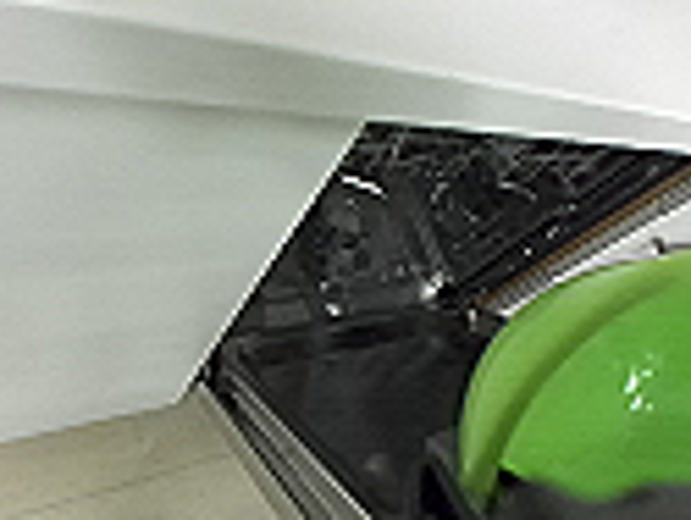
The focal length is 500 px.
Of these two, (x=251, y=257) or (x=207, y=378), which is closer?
(x=251, y=257)

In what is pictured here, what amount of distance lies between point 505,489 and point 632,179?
2.535ft

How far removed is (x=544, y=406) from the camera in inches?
7.52

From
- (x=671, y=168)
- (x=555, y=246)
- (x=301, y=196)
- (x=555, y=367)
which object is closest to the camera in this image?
(x=555, y=367)

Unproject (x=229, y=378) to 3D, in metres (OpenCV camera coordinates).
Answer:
(-0.165, 0.170, 0.727)

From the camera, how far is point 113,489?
890 millimetres

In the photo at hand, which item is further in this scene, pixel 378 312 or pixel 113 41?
pixel 378 312

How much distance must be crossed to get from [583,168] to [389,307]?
0.467 metres

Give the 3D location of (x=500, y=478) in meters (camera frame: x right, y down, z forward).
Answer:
(0.048, 0.067, 0.152)

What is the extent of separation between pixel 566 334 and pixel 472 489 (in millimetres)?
57

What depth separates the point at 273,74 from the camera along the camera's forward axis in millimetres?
225

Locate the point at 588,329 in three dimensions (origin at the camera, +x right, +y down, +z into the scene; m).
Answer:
(0.079, 0.022, 0.159)

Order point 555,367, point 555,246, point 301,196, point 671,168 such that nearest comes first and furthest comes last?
point 555,367
point 301,196
point 671,168
point 555,246

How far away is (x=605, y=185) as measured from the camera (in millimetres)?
801

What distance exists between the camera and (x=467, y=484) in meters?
0.150

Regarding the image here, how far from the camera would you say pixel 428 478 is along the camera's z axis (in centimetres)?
15.9

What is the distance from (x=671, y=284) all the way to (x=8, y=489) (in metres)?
1.000

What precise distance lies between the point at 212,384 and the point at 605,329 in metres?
0.669

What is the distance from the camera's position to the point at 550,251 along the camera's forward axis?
0.919 m

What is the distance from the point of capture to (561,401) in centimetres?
19.1

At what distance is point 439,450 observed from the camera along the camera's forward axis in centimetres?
12.9

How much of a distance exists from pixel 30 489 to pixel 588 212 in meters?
1.035

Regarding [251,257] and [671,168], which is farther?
[671,168]
